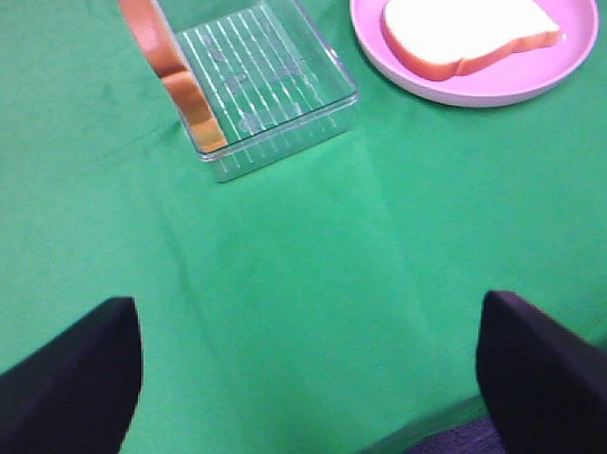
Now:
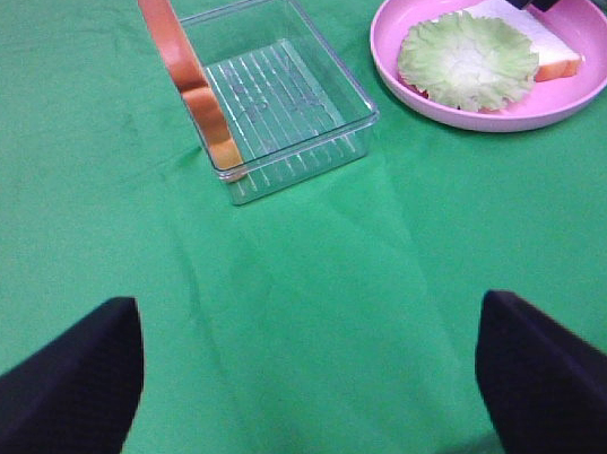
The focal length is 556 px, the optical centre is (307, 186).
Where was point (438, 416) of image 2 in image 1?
[412, 386]
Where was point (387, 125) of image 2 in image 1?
[367, 98]
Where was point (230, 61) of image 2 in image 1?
[207, 26]
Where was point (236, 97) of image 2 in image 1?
[216, 66]
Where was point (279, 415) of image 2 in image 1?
[267, 387]
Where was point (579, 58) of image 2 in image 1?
[558, 28]
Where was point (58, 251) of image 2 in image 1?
[45, 230]
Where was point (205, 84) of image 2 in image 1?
[183, 68]
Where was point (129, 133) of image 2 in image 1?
[108, 105]
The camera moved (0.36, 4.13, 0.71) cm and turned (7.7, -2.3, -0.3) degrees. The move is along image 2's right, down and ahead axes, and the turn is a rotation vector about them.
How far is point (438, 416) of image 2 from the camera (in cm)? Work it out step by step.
Same point in image 1: (412, 386)
Lens distortion: small
With the camera's turn undone = (412, 386) rotated by (-7.7, 2.3, 0.3) degrees = (441, 478)
Disparity in y = 478 − 416 = 62 px
Pixels from centre = 478 − 186 = 292 px
Depth = (focal length × move down − pixels from centre × move ahead) / disparity = (556 × 4.13 − 292 × 0.71) / 62 = (2296.28 − 207.32) / 62 = 2088.96 / 62 = 33.7 cm
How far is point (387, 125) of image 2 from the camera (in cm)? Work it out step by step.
Same point in image 1: (367, 98)
Lens distortion: small
With the camera's turn undone = (367, 98) rotated by (-7.7, 2.3, 0.3) degrees = (389, 174)
Disparity in y = 174 − 125 = 49 px
Pixels from centre = 174 − 186 = -12 px
Depth = (focal length × move down − pixels from centre × move ahead) / disparity = (556 × 4.13 − (-12) × 0.71) / 49 = (2296.28 − (-8.52)) / 49 = 2304.8 / 49 = 47.0 cm
